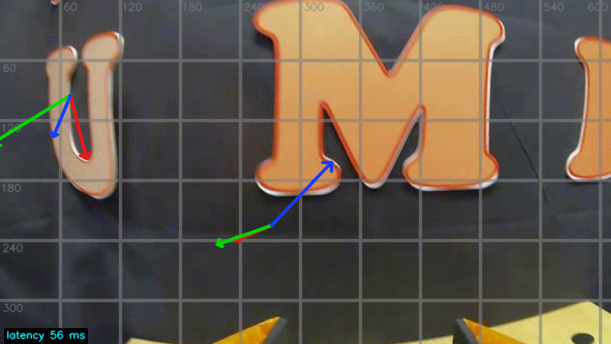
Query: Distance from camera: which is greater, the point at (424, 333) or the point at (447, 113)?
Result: The point at (424, 333).
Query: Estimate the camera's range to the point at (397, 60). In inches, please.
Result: About 16.9 inches.
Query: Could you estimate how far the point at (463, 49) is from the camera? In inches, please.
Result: About 16.4 inches.
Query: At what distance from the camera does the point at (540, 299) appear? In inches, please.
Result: About 21.1 inches.
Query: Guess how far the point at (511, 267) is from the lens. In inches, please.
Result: About 20.2 inches.
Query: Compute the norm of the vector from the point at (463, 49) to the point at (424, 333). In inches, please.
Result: About 23.6 inches.
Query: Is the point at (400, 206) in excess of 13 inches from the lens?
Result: Yep.
